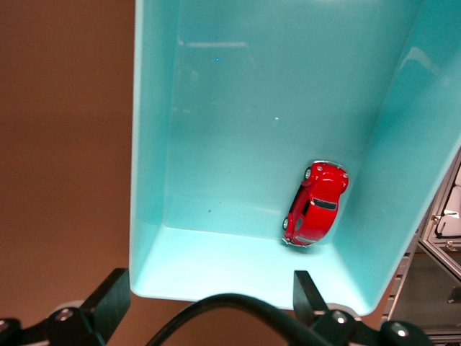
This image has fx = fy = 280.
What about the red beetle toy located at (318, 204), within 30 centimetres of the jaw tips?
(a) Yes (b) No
(a)
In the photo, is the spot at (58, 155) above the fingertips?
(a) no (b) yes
(b)
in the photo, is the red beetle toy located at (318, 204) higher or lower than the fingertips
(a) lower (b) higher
(b)
